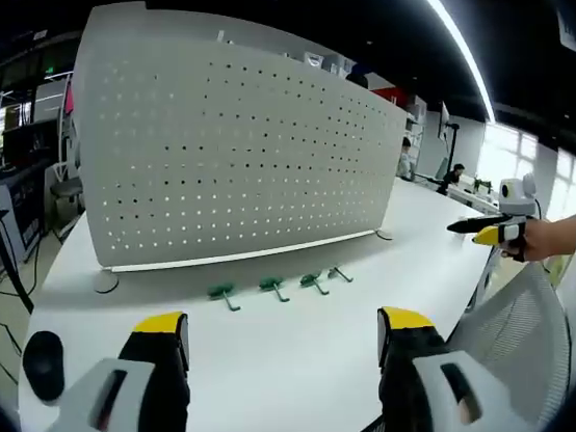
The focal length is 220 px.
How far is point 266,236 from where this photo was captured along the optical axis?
426mm

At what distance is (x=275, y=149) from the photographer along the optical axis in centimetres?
36.0

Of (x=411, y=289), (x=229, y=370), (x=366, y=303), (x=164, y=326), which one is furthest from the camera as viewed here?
(x=411, y=289)

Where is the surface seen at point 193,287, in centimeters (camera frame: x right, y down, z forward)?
(-14.9, 11.4, 31.5)

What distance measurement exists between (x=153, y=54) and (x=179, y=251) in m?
0.319

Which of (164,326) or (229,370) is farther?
(229,370)

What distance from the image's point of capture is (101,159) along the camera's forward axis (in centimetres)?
21.7

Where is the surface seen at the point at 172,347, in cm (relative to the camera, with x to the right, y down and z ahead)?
(-4.7, 5.4, 6.9)

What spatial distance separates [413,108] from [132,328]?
5502 millimetres

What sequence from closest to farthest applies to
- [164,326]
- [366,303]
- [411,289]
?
[164,326], [366,303], [411,289]

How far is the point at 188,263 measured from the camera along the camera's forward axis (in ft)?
1.194

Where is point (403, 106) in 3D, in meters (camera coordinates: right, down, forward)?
(2.592, -2.405, 3.939)

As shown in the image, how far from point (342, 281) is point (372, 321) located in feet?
0.346

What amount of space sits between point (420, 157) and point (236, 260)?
5471 mm

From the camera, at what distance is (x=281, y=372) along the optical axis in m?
0.208

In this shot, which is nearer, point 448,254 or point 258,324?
point 258,324

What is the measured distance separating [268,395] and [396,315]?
183 mm

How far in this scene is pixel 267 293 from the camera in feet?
1.110

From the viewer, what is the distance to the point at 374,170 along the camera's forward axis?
52.3cm

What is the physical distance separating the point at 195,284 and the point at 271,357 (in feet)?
0.567

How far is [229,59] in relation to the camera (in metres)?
0.256

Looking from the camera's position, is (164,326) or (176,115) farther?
(176,115)

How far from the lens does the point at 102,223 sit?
0.249m
